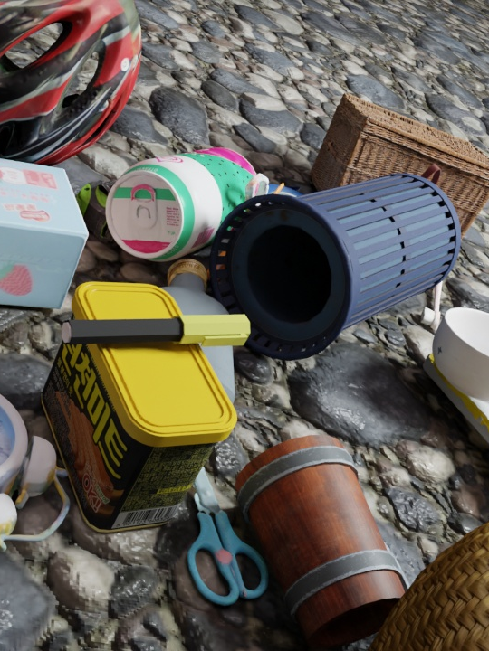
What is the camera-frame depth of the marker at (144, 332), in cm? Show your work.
Edge pixels: (61, 330), (249, 330)
Physical size parallel to the image plane ≈ 11.5 cm
Size in pixels = 249 - 61 = 188 px
Focal length ≈ 830 px
Depth = focal length · physical size / size in pixels = 830 · 11.5 / 188 = 50.8 cm
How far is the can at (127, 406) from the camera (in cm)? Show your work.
Edge pixels: (125, 282), (125, 531)
Physical size parallel to the image plane ≈ 16.1 cm
Size in pixels = 531 - 282 = 249 px
Depth = focal length · physical size / size in pixels = 830 · 16.1 / 249 = 53.7 cm
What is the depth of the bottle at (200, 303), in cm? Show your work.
Edge pixels: (167, 273), (235, 386)
Physical size parallel to the image plane ≈ 10.6 cm
Size in pixels = √((235 - 167)² + (386 - 273)²) = 132 px
Depth = focal length · physical size / size in pixels = 830 · 10.6 / 132 = 66.7 cm
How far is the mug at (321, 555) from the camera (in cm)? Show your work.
Edge pixels: (279, 443), (369, 636)
Physical size parallel to the image plane ≈ 13.9 cm
Size in pixels = √((369 - 279)² + (636 - 443)²) = 213 px
Depth = focal length · physical size / size in pixels = 830 · 13.9 / 213 = 54.2 cm
